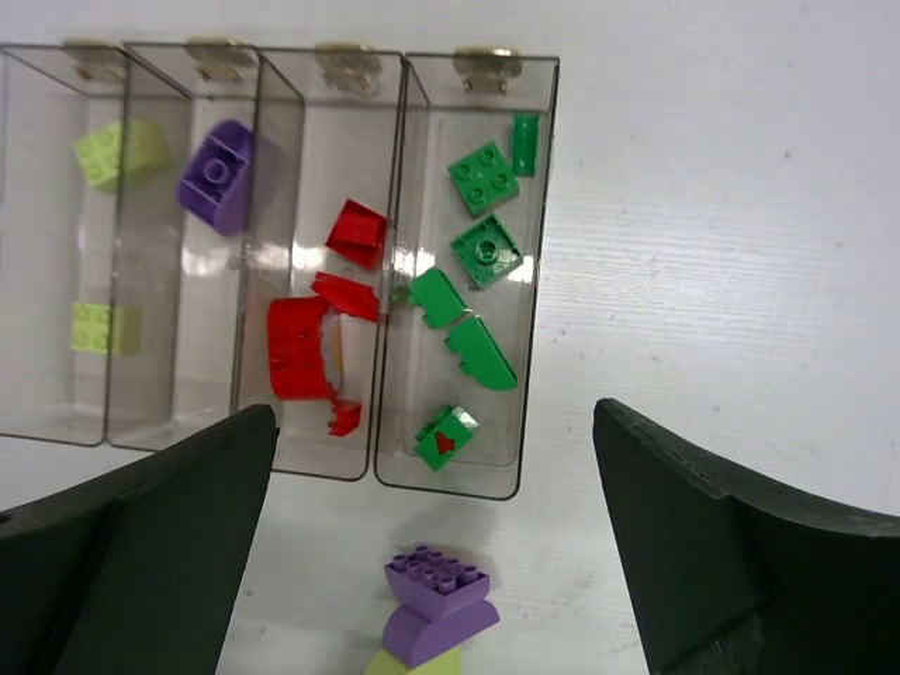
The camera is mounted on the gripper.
To grasp the green lego seen at (483, 176), the jaws have to slide right.
Distance from the fingertips to the green brick seen at (89, 315): 12.3 inches.
To reach the purple brick seen at (214, 183), the hand has to go left.
From the lens, the green lego seen at (483, 176) is about 12.7 inches away.
The distance between the lens and the red lego seen at (357, 232) is 12.6 inches.
To be level with the purple brick seen at (214, 183), the gripper must still advance 7.8 inches.
The red lego seen at (357, 232) is positioned to the gripper's left.
